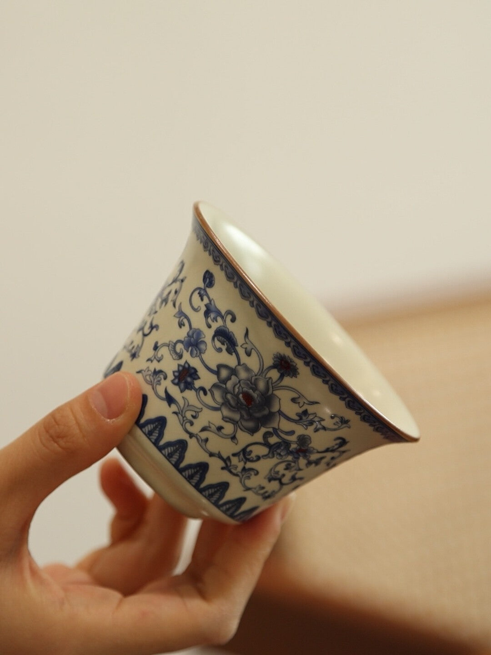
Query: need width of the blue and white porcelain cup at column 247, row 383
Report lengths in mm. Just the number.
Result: 81
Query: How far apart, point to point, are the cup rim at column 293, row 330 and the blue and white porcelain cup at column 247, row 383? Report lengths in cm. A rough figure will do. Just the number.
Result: 2
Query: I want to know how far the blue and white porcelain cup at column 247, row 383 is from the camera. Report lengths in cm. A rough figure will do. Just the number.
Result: 22
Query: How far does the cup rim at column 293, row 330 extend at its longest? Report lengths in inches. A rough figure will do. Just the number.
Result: 3
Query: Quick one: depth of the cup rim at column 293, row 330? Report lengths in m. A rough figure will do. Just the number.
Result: 0.21
